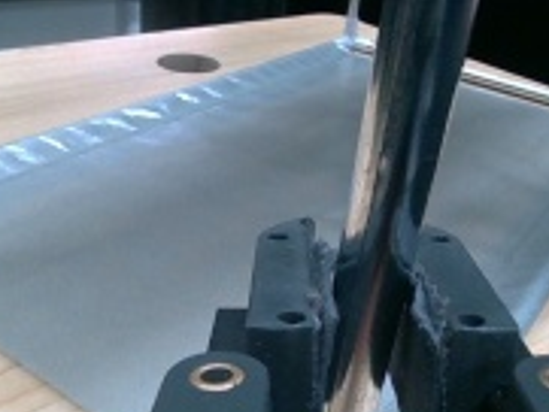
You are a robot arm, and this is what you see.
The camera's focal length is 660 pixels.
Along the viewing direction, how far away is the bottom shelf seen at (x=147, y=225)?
0.303 m.
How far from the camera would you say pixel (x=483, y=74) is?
0.571 m.
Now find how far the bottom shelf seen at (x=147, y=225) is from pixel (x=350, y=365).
0.227 m.
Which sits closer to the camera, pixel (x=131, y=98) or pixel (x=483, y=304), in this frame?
Pixel (x=483, y=304).
